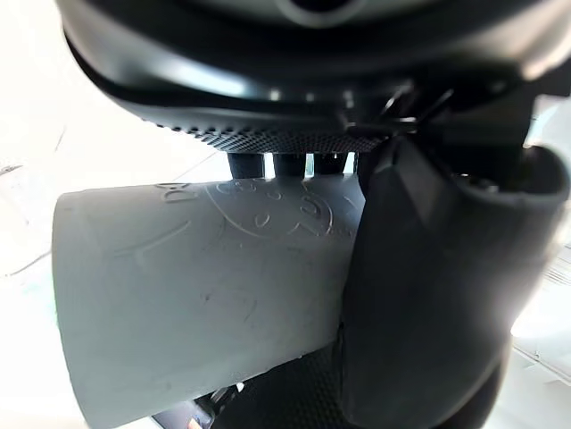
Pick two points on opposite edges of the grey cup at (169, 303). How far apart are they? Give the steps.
Actual size ≈ 6.9 cm
Edge pixels: (57, 311), (340, 293)
Apparent size = √((340 − 57)² + (311 − 293)²) = 284 px
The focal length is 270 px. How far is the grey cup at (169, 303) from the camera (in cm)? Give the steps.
Depth = focal length × actual size / apparent size = 270 × 6.9 / 284 = 6.6 cm
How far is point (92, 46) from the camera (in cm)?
4.7
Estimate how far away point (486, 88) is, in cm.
4.5
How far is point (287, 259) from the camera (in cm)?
7.5
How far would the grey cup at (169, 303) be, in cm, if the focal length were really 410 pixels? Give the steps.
Depth = focal length × actual size / apparent size = 410 × 6.9 / 284 = 10.0 cm
